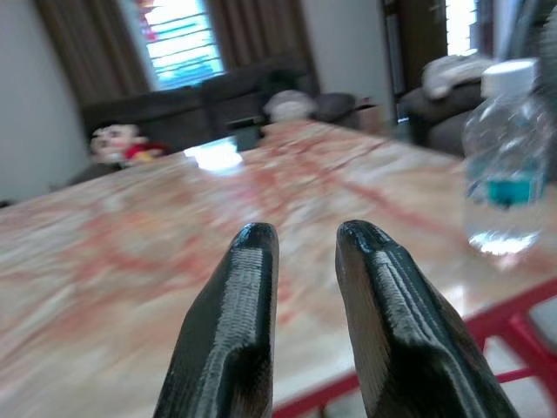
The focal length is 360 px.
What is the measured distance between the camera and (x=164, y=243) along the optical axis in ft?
1.441

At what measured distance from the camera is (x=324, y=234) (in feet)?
1.182

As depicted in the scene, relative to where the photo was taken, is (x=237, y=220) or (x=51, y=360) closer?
(x=51, y=360)

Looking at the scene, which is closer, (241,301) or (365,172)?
(241,301)

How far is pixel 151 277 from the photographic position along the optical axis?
1.206 ft

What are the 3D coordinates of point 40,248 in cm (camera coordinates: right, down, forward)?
(-37.2, 6.7, 53.9)

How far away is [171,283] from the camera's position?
1.139 feet

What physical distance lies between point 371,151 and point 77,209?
22.97 inches

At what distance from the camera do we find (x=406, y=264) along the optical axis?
0.069m

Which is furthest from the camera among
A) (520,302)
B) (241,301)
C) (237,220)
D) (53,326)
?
(237,220)

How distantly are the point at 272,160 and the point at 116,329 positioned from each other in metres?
0.428

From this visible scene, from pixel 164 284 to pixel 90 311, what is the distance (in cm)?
7.5

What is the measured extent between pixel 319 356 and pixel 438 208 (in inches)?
8.29

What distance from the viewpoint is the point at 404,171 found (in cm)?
46.2

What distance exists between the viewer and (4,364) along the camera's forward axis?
296mm

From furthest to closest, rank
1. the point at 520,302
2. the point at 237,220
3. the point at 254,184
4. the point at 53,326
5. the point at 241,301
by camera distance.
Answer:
the point at 254,184
the point at 237,220
the point at 53,326
the point at 520,302
the point at 241,301

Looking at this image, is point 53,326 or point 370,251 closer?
point 370,251

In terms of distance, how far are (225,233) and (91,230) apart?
275 mm

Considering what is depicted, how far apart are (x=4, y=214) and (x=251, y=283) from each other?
3.241 feet

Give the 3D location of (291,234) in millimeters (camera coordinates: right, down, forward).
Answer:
(12, 31, 379)

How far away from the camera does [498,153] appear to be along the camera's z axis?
0.791 feet

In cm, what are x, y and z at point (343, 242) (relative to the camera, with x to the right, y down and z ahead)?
(1.6, 1.0, 9.1)

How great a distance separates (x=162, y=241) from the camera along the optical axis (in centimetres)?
44.3
